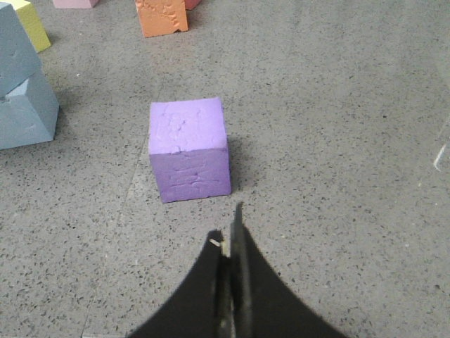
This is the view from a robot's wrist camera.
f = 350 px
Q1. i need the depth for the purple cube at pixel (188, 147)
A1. about 25.2 centimeters

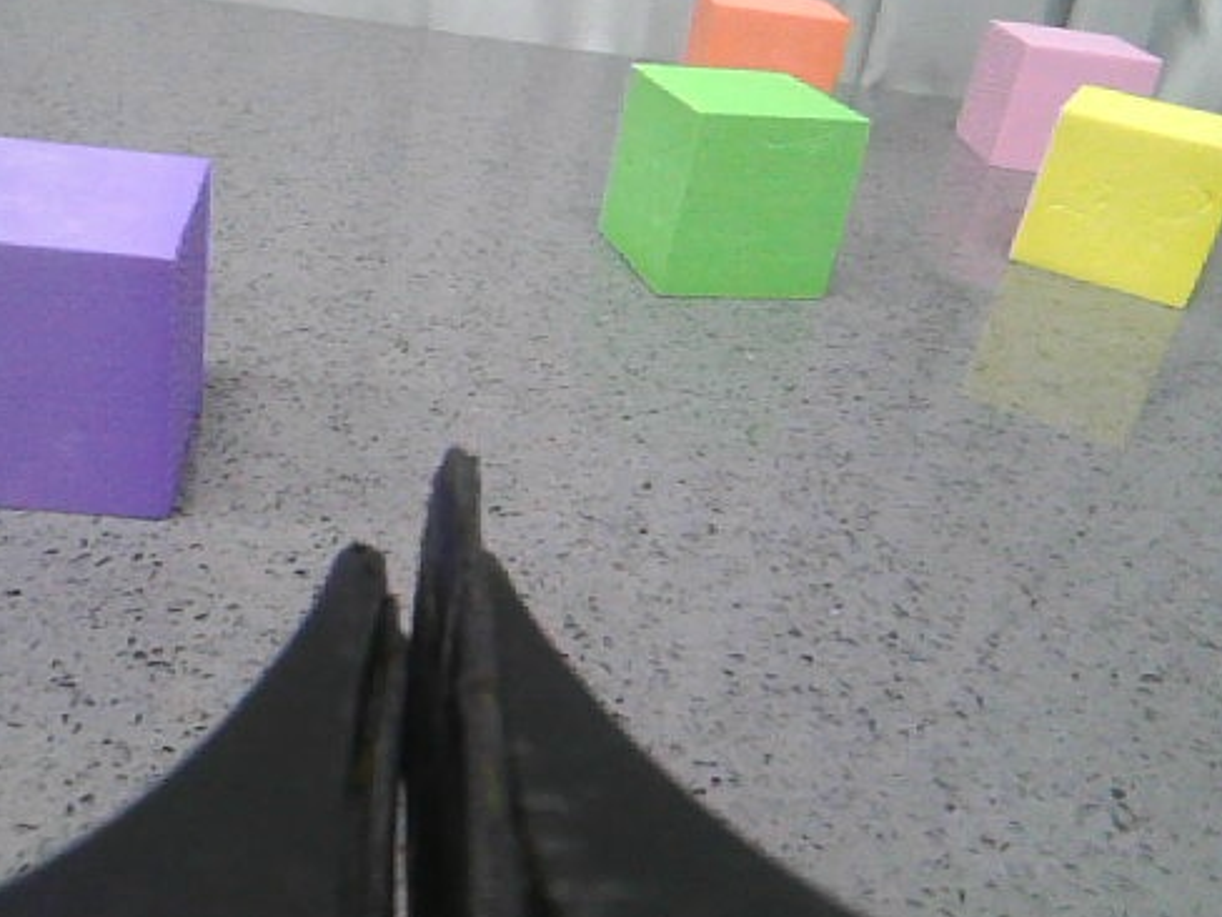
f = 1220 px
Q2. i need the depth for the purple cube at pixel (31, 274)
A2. about 23.2 centimeters

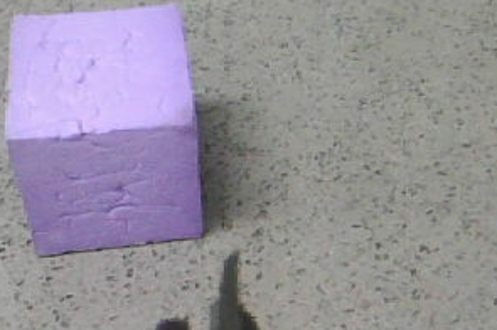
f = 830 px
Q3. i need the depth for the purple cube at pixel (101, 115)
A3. about 25.4 centimeters

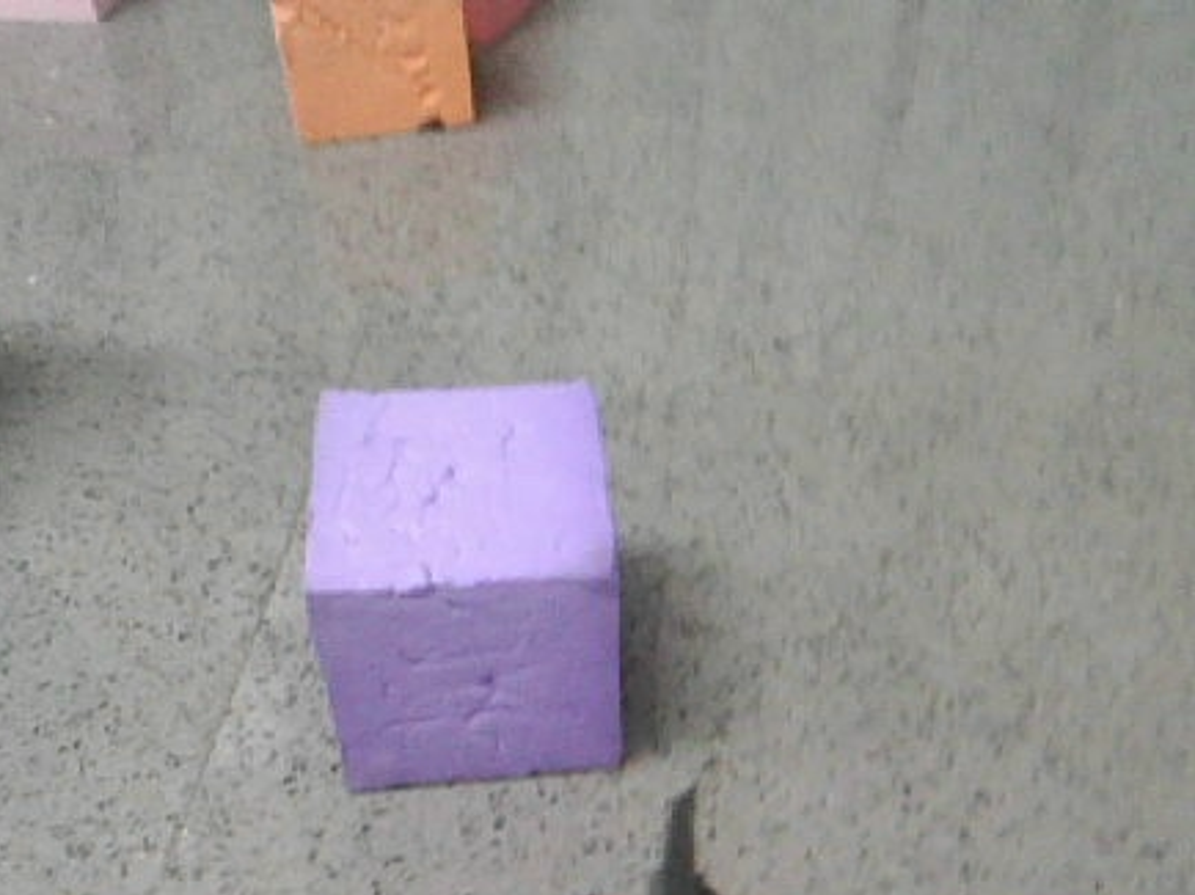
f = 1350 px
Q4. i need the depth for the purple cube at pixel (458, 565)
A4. about 25.2 centimeters

